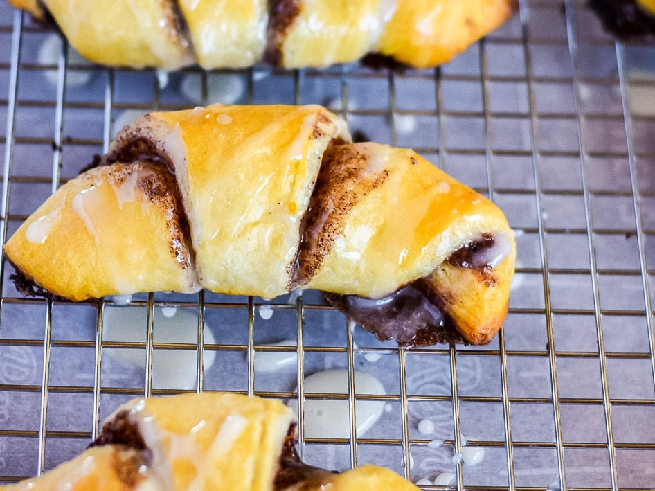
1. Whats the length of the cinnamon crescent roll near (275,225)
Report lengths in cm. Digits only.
11.1
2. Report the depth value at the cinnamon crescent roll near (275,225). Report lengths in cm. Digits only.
26.4
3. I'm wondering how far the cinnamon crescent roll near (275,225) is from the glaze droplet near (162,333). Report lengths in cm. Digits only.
4.9
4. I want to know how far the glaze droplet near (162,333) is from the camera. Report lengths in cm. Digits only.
29.3
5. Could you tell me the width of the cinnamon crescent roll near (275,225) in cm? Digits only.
4.5
